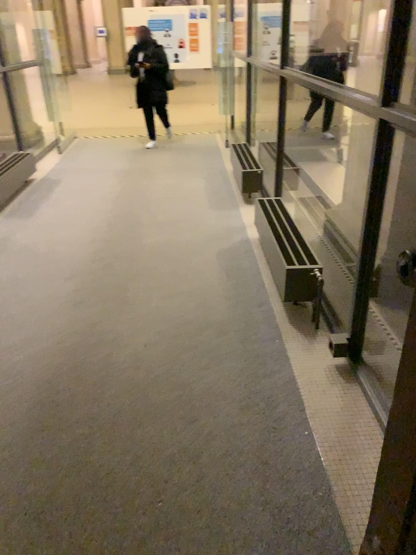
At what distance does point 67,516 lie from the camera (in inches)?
60.1

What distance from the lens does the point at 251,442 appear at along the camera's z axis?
1777 millimetres

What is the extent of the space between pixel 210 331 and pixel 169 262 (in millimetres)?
910

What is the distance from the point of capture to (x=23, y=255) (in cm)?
341

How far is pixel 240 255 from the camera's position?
3.26 meters

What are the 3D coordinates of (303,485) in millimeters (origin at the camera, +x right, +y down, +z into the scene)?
(334, 743, 1599)

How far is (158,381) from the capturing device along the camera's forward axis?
2.11 metres

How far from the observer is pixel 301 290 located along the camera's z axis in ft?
8.18

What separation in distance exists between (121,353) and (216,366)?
49 cm

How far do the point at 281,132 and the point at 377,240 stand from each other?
1998mm

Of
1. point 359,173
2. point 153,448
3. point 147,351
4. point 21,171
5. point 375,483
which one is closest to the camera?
point 375,483

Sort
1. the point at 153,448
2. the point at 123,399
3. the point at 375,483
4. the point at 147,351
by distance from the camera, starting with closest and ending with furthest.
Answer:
1. the point at 375,483
2. the point at 153,448
3. the point at 123,399
4. the point at 147,351

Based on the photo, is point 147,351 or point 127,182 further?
point 127,182

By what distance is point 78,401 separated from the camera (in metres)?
2.01

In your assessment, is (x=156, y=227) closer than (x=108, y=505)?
No

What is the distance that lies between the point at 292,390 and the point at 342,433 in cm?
30

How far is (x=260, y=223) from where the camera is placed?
3.00m

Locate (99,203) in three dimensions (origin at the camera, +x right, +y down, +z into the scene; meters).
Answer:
(-1.02, -0.64, 4.36)

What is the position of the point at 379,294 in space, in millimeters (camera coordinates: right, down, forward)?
(826, 112, 2211)

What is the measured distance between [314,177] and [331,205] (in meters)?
1.19

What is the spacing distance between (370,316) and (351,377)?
379mm

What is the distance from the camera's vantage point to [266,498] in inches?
61.4
